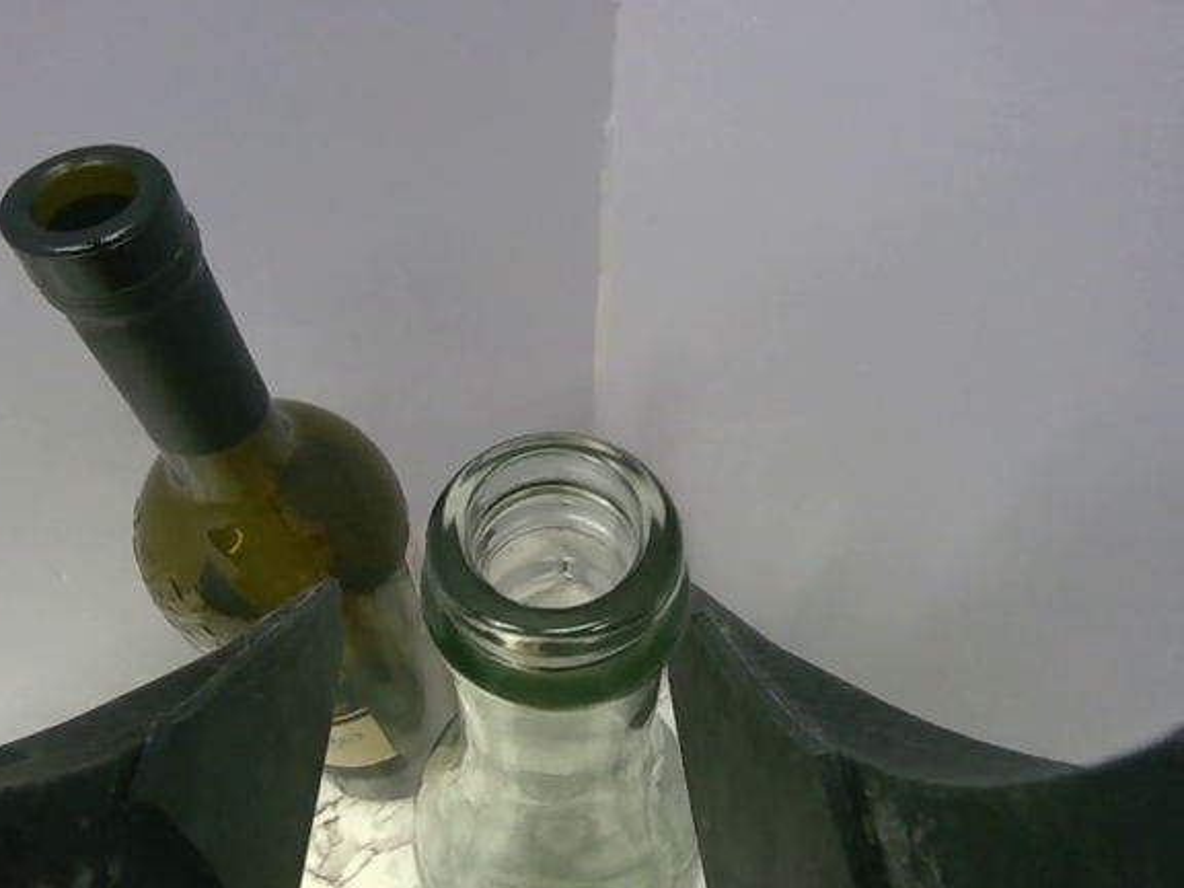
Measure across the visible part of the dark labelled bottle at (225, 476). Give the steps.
Physical size ≈ 6.1 cm
Opposite edges: (135, 545), (317, 407)
Size in pixels = √((317 - 135)² + (545 - 407)²) = 228 px
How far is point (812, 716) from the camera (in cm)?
8.5
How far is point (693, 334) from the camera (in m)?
0.313
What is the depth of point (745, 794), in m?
0.094
